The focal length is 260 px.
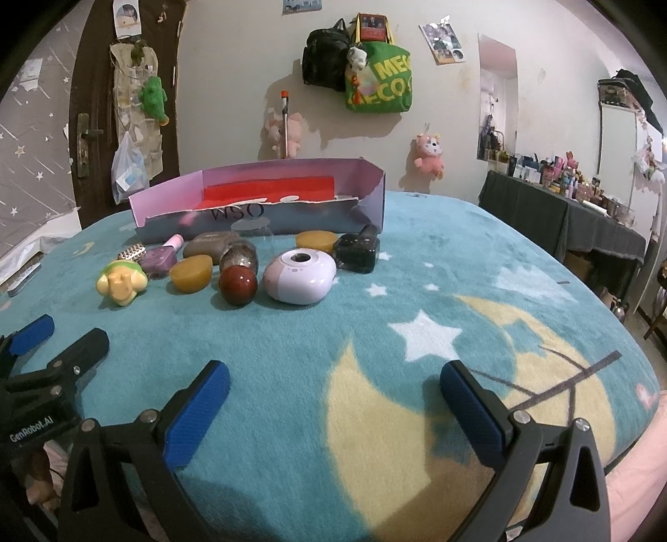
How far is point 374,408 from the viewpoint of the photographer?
0.100 m

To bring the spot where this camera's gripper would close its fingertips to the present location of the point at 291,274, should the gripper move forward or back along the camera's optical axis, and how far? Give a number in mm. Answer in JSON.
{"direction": "forward", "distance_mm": 25}

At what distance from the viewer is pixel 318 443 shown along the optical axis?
0.283 ft

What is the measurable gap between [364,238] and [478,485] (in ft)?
0.622

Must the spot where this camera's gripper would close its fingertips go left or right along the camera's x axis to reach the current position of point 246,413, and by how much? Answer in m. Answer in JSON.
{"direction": "left", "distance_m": 0.039}

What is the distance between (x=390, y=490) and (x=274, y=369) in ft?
0.254

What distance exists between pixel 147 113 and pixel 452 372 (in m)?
1.414

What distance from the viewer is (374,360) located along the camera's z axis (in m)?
0.124

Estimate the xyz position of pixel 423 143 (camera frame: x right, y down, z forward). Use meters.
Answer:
(0.459, -0.747, 1.099)

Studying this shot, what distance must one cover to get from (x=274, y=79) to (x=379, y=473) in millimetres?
1503

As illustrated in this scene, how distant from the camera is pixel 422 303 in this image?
0.538ft

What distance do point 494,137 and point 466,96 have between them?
0.304 metres

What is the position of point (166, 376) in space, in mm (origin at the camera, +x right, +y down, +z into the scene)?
(-88, 46, 108)

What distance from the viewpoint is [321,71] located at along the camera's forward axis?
854 millimetres

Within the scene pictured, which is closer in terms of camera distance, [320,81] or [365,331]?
[365,331]

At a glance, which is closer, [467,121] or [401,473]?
[401,473]

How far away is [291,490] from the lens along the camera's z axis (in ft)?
0.226

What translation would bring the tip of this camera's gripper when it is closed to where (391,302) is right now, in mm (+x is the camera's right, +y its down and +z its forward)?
(36, -28, 36)

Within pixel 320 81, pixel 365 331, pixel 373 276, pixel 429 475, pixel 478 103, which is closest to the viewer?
pixel 429 475

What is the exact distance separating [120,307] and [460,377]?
23.7 centimetres

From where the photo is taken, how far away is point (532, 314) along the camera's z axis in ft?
0.483

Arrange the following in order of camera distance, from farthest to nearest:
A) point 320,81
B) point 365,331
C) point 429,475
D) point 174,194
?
point 320,81 → point 174,194 → point 365,331 → point 429,475

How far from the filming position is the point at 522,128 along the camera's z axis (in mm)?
1032

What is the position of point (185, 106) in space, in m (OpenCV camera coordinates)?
(-0.855, -1.053, 0.996)

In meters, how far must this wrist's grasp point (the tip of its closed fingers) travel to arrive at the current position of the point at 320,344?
0.012

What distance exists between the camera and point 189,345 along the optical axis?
129mm

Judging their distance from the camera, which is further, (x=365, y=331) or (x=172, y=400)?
(x=365, y=331)
